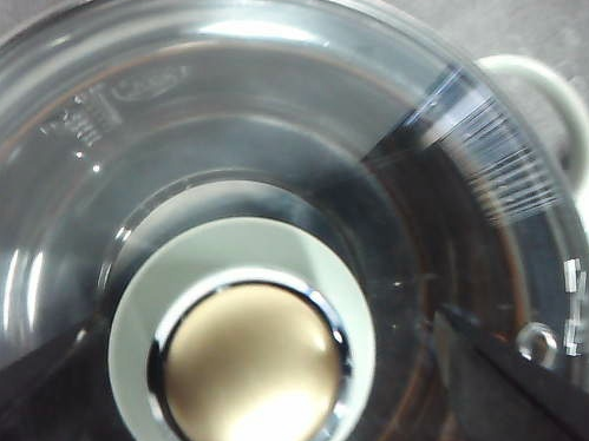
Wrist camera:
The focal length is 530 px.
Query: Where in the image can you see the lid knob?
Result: <246, 368>
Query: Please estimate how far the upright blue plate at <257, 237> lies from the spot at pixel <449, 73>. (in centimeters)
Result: I'd need a view that shows the upright blue plate, and this one doesn't.
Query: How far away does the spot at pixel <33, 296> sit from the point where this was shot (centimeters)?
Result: roughly 23.2 cm
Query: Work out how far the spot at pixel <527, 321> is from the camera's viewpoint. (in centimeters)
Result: roughly 18.5 cm
